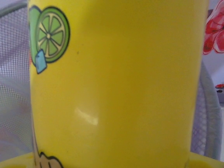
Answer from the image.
[INFO] lateral and vertical end effector move to the yellow bottle at x=115, y=93: right 0 cm, up 5 cm
[INFO] depth of the yellow bottle at x=115, y=93: 5 cm
